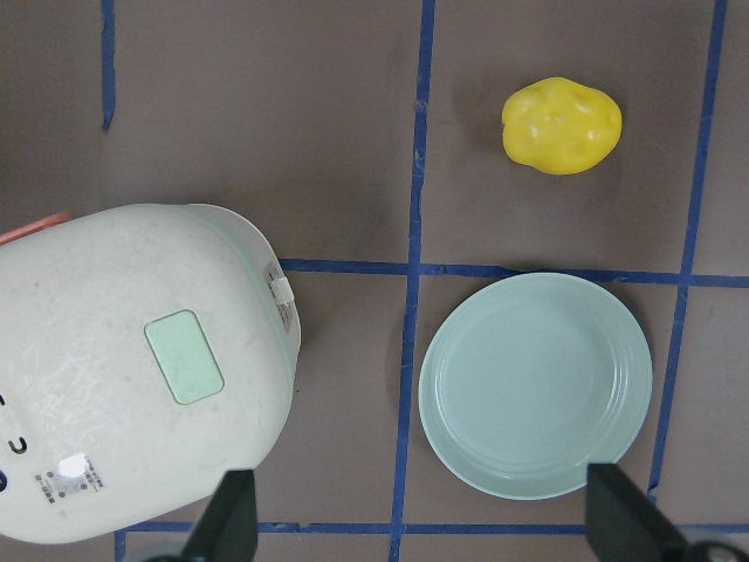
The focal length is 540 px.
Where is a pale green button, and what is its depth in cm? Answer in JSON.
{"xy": [176, 336], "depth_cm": 26.5}
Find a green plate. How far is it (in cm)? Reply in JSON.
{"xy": [536, 381], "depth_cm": 47.3}
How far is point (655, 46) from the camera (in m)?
0.437
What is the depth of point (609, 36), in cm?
43.4
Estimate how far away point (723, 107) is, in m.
0.448
